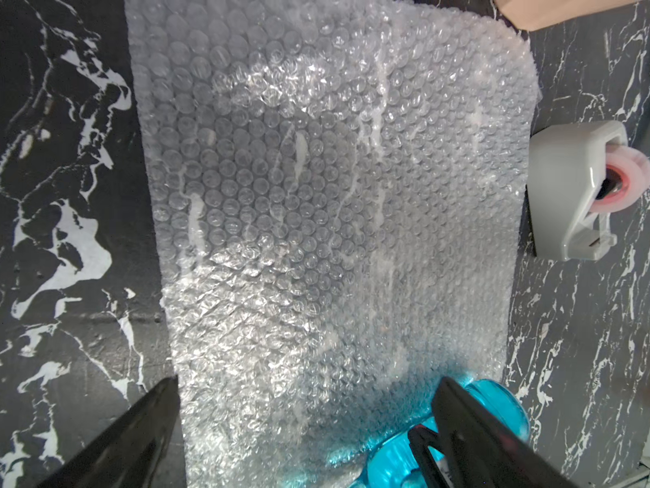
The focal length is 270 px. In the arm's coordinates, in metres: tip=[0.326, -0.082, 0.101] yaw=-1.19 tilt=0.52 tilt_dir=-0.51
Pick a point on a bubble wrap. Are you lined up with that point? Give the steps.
Bubble wrap: at (334, 123)
Where the gripper would land: (253, 303)
Offset right in the picture: about 0.056 m
Offset up in the picture: about 0.107 m
Picture right, in the arm's axes = (cos(yaw), sin(yaw)) = (cos(-1.19), sin(-1.19)) = (0.372, -0.928)
Picture up, in the arm's axes = (-sin(yaw), cos(yaw)) = (0.928, 0.372)
Move = offset right * picture right + offset up * picture up = 0.056 * (0.372, -0.928) + 0.107 * (0.928, 0.372) = (0.120, -0.012) m
Target = tip + move = (0.326, -0.082) + (0.120, -0.012) = (0.446, -0.094) m
Distance to move = sqrt(0.120^2 + (-0.012)^2) = 0.121 m
Lined up (within 0.02 m)? 0.121 >= 0.02, so no
